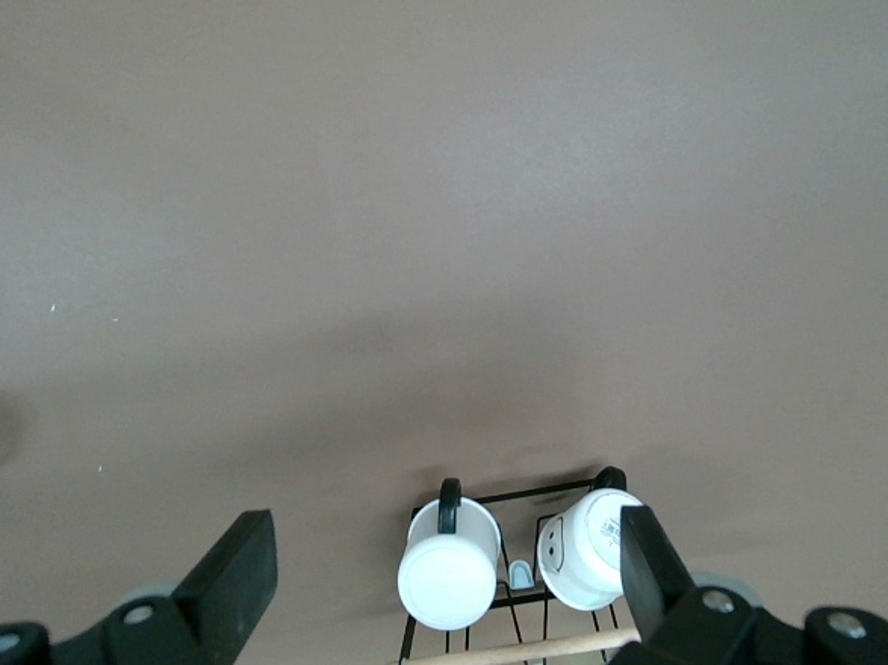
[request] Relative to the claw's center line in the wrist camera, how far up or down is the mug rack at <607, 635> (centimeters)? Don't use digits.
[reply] Twenty-eight centimetres down
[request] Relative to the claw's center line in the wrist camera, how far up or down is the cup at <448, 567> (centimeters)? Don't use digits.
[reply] Twenty-one centimetres down
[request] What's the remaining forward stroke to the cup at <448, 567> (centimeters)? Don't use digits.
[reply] Thirty-two centimetres
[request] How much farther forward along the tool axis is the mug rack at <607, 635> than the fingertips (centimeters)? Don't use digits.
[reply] Thirty-three centimetres
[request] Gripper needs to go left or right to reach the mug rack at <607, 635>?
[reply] Right
